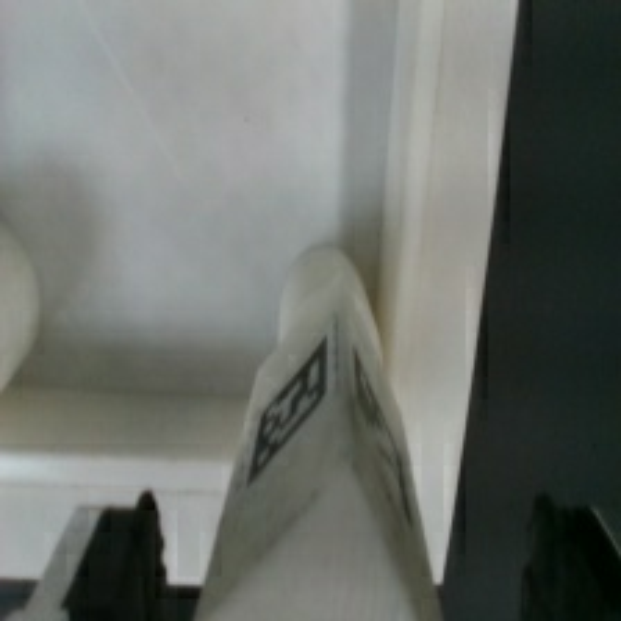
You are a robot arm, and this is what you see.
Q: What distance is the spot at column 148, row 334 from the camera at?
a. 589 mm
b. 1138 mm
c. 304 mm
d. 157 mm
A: d
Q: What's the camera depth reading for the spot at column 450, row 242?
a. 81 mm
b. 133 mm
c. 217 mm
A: b
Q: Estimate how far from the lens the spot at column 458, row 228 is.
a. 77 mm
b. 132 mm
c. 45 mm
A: b
